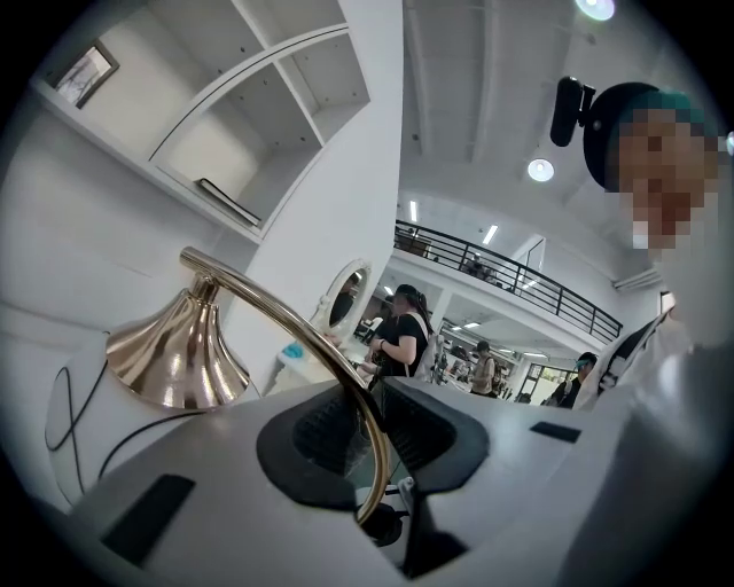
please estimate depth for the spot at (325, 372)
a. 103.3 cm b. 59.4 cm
a. 103.3 cm

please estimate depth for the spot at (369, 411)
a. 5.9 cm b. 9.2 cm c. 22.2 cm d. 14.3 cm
b. 9.2 cm

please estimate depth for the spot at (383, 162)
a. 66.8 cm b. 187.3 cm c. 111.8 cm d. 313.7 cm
c. 111.8 cm

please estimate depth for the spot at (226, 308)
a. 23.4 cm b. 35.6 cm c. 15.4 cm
b. 35.6 cm

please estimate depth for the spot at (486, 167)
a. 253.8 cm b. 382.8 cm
b. 382.8 cm

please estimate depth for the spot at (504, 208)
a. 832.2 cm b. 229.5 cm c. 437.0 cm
c. 437.0 cm

